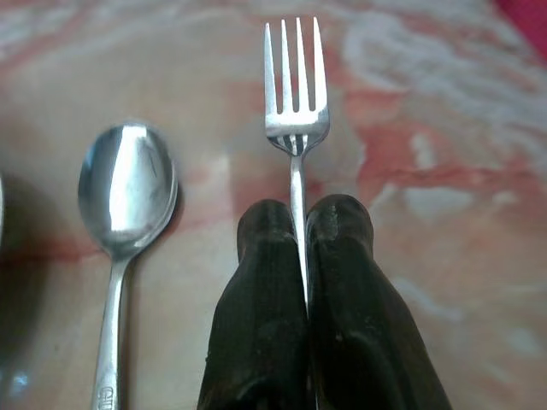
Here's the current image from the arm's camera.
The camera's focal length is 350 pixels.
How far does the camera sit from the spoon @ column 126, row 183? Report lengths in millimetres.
~137 millimetres.
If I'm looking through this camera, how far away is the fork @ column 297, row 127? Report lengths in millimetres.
~121 millimetres.
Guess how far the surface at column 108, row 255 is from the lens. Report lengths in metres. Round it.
~0.14 metres.
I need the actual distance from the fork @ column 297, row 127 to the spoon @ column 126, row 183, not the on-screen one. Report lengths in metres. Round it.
~0.07 metres.
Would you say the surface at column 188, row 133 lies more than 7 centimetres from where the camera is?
Yep.
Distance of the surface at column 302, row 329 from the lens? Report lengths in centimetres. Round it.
~6 centimetres.
